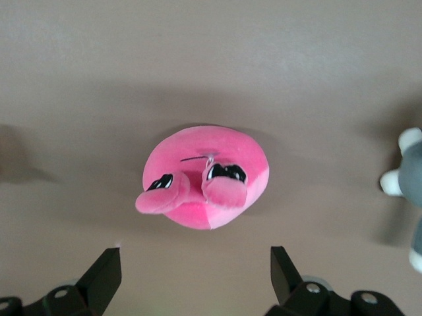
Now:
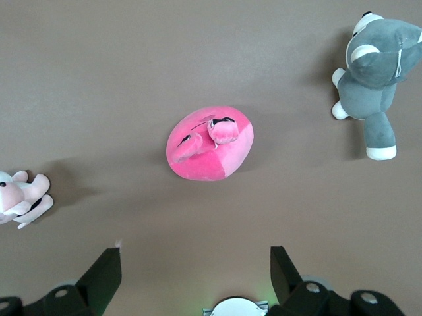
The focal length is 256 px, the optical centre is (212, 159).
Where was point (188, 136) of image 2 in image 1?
[170, 178]
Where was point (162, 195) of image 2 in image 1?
[130, 208]
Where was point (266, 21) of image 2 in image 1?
[341, 28]
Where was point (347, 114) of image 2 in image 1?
[401, 193]
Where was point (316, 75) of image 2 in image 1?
[380, 126]
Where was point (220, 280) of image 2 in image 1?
out of view
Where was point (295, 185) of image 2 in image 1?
[296, 249]
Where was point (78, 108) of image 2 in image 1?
[48, 67]
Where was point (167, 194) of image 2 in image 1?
[137, 209]
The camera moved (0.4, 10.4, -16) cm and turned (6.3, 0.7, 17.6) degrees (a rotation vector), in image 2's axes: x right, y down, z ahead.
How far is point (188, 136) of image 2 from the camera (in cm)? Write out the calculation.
Match in image 1: (170, 178)
Lens distortion: small
Without the rotation = (170, 178) rotated by (-6.3, -0.7, -17.6) degrees = (178, 219)
Disparity in y = 219 - 136 = 83 px
Pixels from centre = 219 - 159 = 60 px
Depth = (focal length * move down - pixels from centre * move ahead) / disparity = (256 * 10.4 - 60 * (-16)) / 83 = (2662.4 - (-960)) / 83 = 3622.4 / 83 = 43.6 cm
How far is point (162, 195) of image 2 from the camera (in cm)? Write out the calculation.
Match in image 1: (130, 208)
Lens distortion: small
Without the rotation = (130, 208) rotated by (-6.3, -0.7, -17.6) degrees = (148, 262)
Disparity in y = 262 - 195 = 67 px
Pixels from centre = 262 - 159 = 103 px
Depth = (focal length * move down - pixels from centre * move ahead) / disparity = (256 * 10.4 - 103 * (-16)) / 67 = (2662.4 - (-1648)) / 67 = 4310.4 / 67 = 64.3 cm
